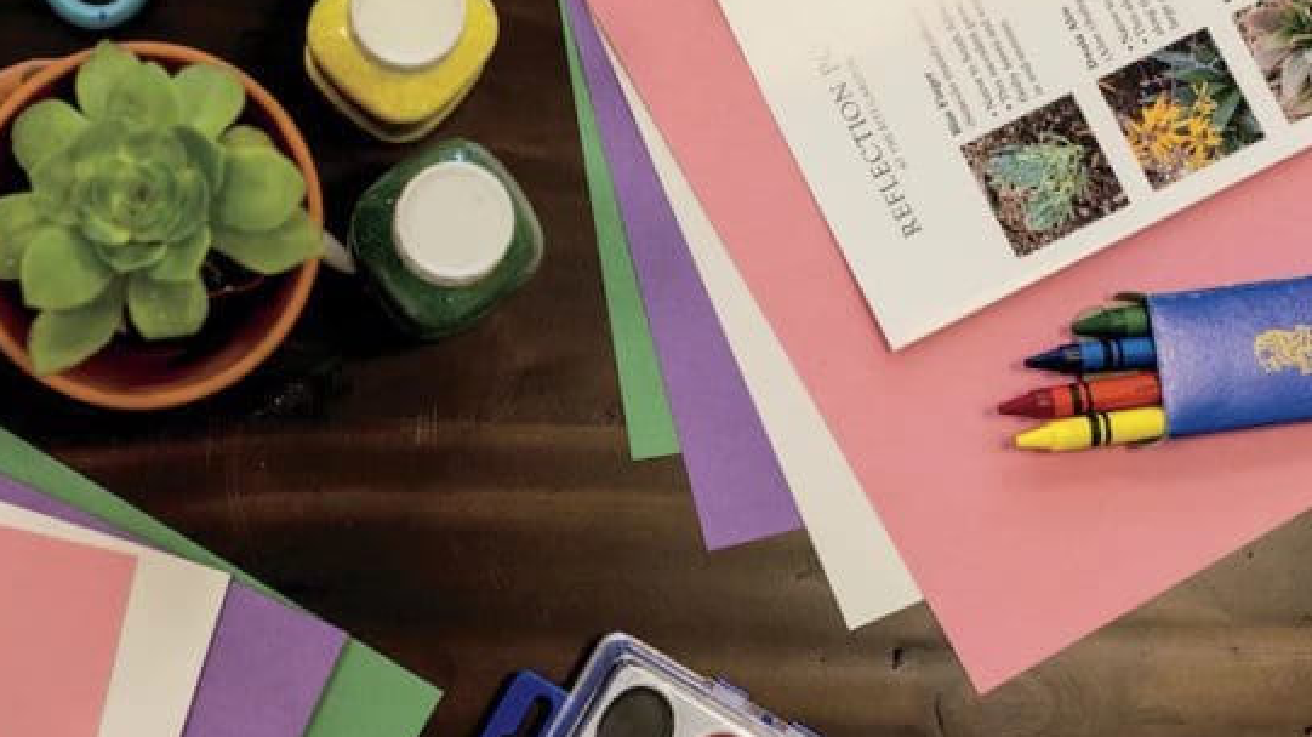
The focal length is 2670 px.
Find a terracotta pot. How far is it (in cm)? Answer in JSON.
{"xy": [132, 355], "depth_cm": 68.5}
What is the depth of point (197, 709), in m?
0.731
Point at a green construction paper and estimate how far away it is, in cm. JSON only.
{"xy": [619, 284], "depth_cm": 73.9}
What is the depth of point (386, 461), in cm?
73.5
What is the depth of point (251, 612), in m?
0.729
